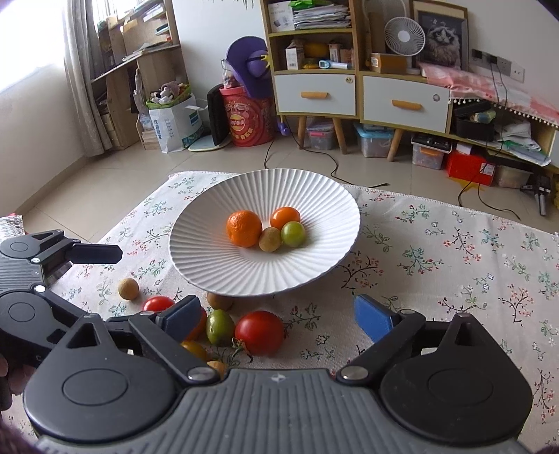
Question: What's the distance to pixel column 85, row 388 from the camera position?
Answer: 4.0 cm

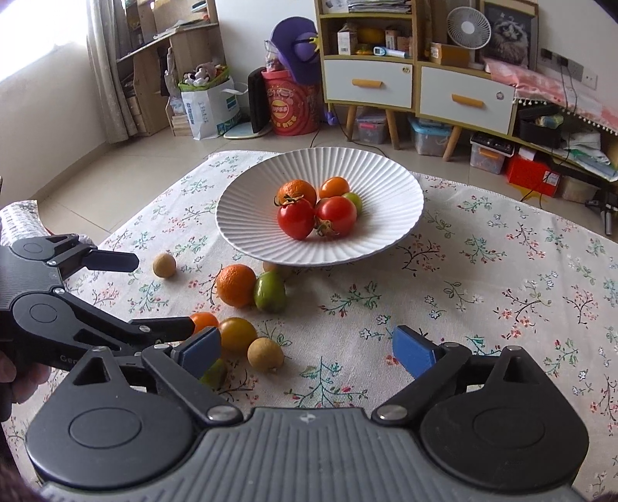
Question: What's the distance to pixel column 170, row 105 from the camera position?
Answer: 146.2 cm

